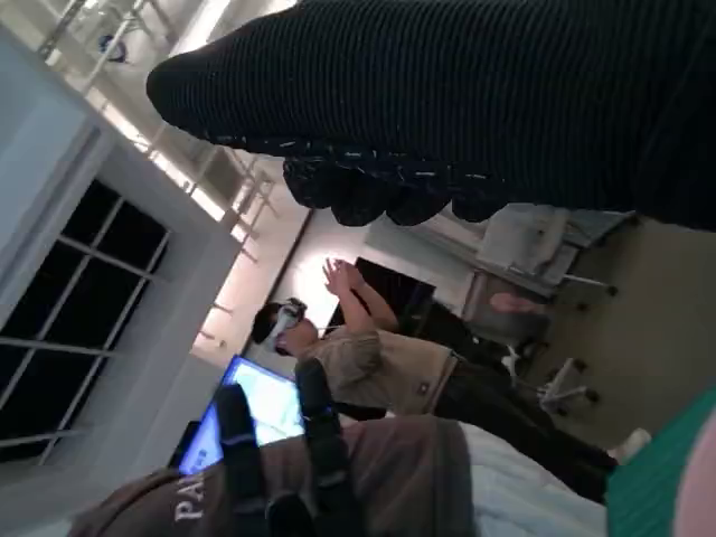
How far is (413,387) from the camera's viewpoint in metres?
1.540

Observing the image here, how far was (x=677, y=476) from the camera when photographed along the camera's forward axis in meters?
0.397

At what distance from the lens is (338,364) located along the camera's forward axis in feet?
5.022

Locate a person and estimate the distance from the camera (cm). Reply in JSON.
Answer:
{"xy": [369, 358], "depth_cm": 151.1}

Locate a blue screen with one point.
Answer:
(258,408)
